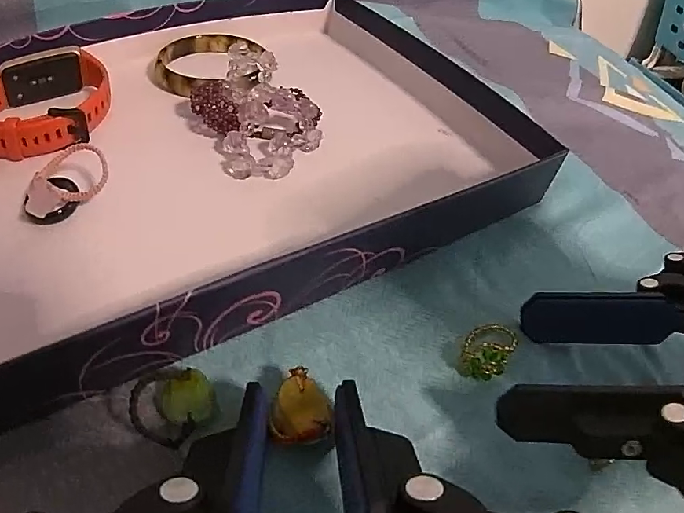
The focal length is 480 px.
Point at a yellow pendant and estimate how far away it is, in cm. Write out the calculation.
Position in the image: (299, 412)
Endpoints: (300, 367), (300, 443)
Size in pixels = 443 - 367 = 76 px
True size ≈ 2.0 cm
Depth = focal length × true size / size in pixels = 480 × 2.0 / 76 = 12.6 cm
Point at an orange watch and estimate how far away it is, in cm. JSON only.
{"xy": [64, 71], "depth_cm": 20.1}
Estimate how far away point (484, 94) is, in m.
0.215
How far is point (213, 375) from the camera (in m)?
0.134
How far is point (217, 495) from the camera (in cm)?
8.1
